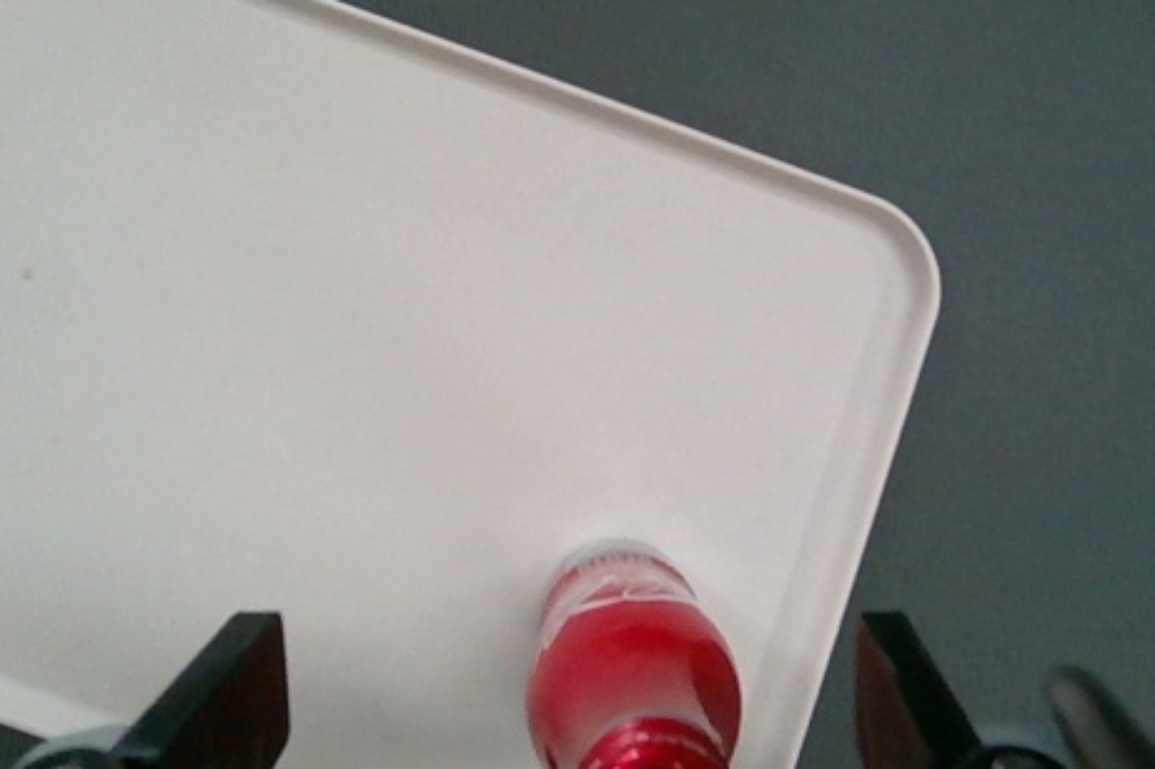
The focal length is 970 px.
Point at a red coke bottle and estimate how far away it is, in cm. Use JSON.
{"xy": [635, 697], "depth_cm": 19.7}
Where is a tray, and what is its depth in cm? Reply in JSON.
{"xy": [234, 294], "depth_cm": 33.5}
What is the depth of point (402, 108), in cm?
34.9
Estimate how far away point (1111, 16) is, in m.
0.38
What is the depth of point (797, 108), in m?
0.36
